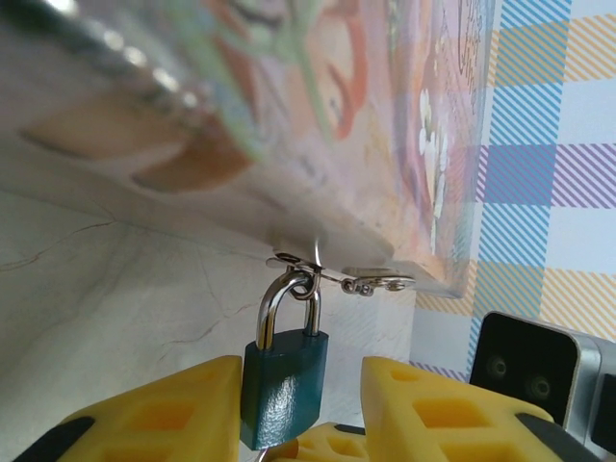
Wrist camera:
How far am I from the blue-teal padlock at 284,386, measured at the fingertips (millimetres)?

about 6 millimetres

